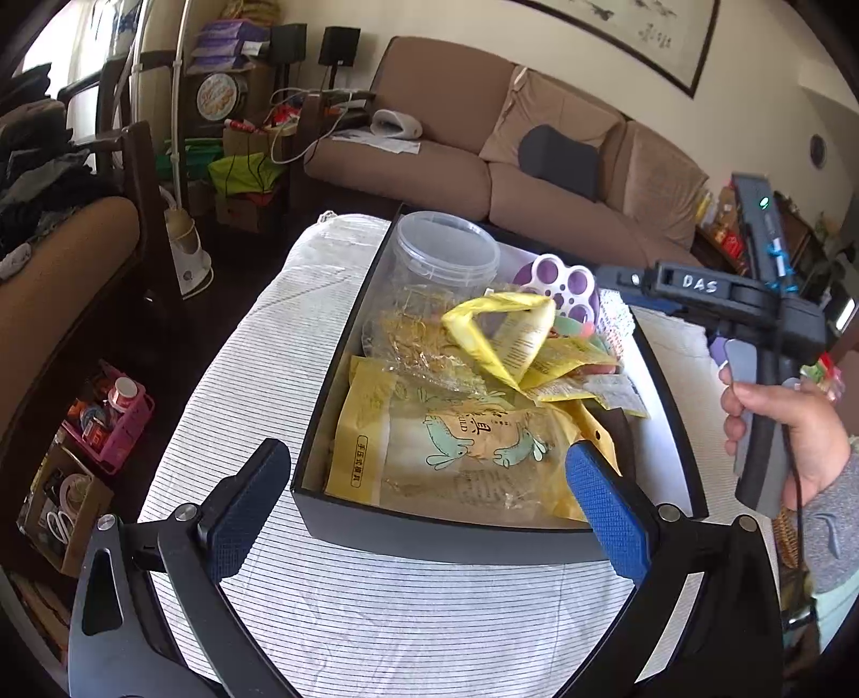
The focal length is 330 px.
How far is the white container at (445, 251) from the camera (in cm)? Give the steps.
Physical size ≈ 10.0 cm
Opposite edges: (394, 240), (498, 266)
Size in pixels = sqrt((498 - 394)^2 + (266 - 240)^2) = 107 px
Distance = focal length * physical size / size in pixels = 330 * 10.0 / 107 = 30.8 cm
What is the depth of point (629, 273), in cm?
20.1
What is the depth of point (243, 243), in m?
1.077
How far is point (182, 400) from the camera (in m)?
0.611
